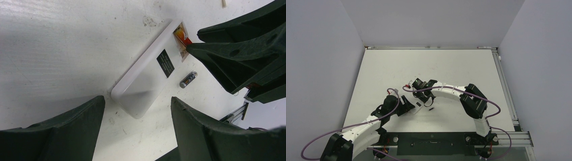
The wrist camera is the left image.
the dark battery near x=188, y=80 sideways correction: right: 3.2 inches
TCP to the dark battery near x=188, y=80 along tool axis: 3.1 inches
